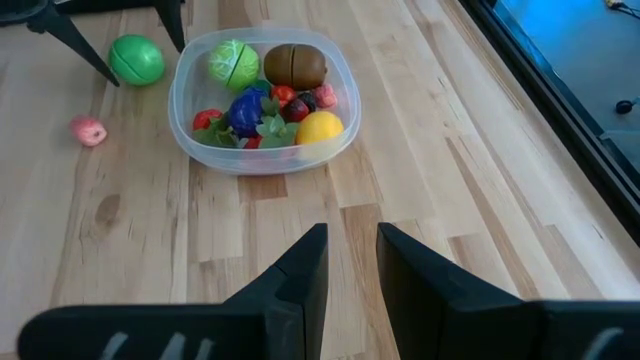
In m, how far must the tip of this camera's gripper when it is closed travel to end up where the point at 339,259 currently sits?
0.170

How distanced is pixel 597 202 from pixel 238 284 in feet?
1.189

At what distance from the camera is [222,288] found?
9.86 inches

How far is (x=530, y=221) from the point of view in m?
0.312

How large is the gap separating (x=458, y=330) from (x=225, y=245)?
0.241 meters

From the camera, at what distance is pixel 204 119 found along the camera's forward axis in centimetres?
29.2

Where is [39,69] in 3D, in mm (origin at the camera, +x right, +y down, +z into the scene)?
(-312, -123, 351)

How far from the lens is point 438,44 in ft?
1.480

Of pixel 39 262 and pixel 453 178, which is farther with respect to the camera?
pixel 453 178

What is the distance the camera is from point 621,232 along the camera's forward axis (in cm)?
31.5

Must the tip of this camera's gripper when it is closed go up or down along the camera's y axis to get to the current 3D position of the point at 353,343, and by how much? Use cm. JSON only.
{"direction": "down", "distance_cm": 10.1}

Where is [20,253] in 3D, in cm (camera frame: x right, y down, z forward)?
(-23.6, 5.5, 24.9)

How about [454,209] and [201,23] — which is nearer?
[454,209]

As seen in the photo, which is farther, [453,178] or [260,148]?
[453,178]

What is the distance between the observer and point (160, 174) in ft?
0.976

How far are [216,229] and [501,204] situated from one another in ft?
0.886

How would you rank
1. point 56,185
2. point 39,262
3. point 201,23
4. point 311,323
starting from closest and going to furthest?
point 311,323
point 39,262
point 56,185
point 201,23

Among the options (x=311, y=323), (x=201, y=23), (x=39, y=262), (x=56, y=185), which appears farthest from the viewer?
(x=201, y=23)

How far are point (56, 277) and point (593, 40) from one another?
320.5 cm

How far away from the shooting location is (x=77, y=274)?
0.804 ft

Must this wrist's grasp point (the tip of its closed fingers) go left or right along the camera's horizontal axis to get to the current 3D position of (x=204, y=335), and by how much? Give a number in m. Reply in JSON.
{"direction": "left", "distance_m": 0.024}

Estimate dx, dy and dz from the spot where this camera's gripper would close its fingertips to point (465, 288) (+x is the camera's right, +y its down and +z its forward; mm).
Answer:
(17, 2, -47)

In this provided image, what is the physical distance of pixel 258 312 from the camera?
0.116 ft

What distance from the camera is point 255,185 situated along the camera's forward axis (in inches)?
11.90

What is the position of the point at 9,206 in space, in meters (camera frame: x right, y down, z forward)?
(-0.262, 0.020, 0.267)

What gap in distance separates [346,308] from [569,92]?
2355 millimetres

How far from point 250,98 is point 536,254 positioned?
29.9 cm
